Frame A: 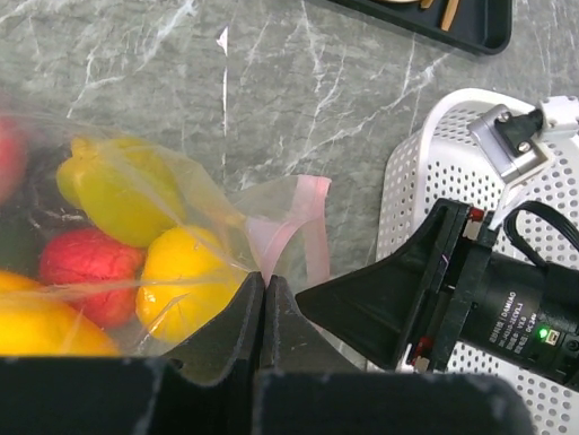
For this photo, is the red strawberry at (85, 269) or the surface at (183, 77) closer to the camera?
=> the red strawberry at (85, 269)
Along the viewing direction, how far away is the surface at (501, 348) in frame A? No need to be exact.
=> 23 cm
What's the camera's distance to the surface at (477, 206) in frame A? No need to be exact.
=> 50 cm
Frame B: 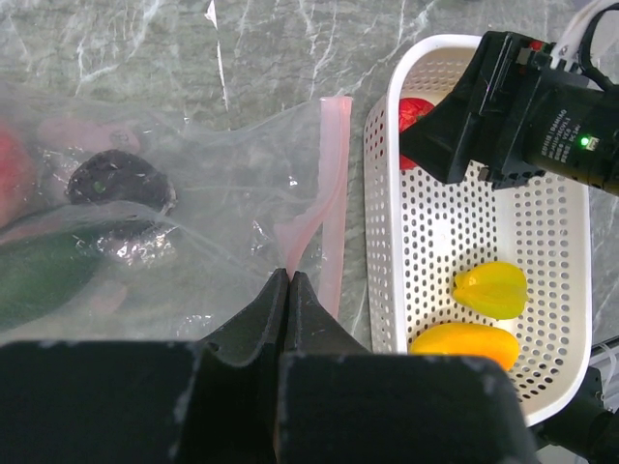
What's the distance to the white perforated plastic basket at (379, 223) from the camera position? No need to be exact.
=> 33 cm
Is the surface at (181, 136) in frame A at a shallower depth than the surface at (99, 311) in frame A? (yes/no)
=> no
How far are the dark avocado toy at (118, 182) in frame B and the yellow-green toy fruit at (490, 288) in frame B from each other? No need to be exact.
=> 36 cm
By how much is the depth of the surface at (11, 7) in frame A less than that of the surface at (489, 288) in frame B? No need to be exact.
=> 6 cm
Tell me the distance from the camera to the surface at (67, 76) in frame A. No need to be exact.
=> 33 cm
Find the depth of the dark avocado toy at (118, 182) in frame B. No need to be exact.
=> 30 cm
